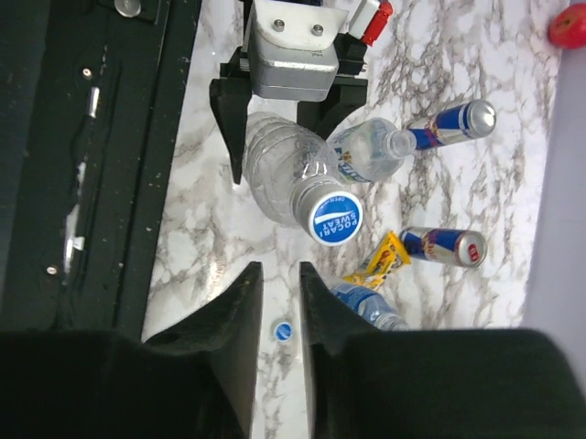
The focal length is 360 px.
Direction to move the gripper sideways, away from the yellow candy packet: left.
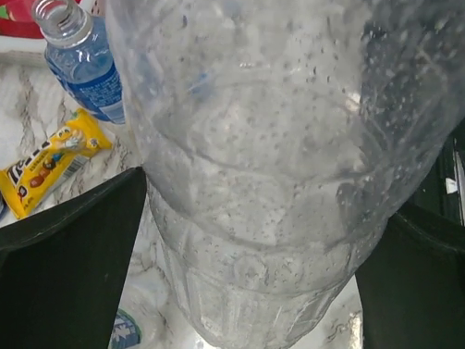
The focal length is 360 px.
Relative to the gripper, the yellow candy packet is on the left.
